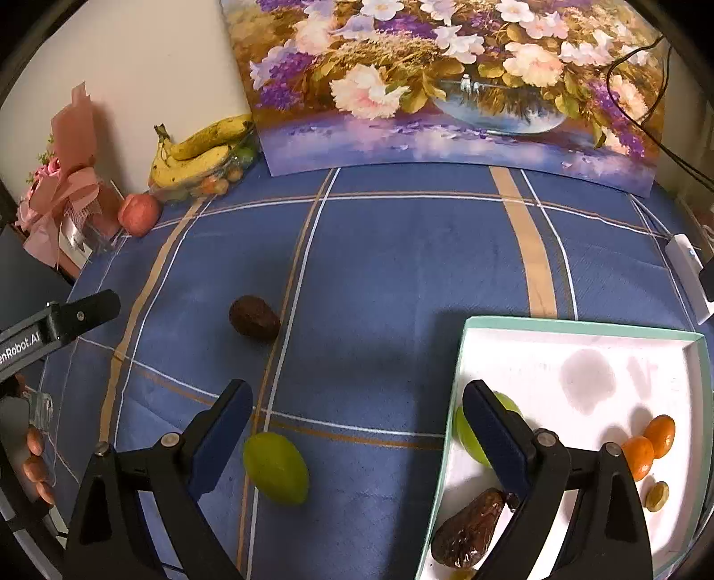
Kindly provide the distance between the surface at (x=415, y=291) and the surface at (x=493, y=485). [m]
It comes to 0.152 m.
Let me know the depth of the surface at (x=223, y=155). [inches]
Depth: 12.2 in.
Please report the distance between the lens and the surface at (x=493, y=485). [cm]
12.8 cm, roughly.
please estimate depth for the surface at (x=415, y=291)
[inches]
About 8.1 in.
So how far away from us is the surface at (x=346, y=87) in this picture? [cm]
Estimated at 23.5 cm.
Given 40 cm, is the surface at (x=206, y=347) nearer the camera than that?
Yep
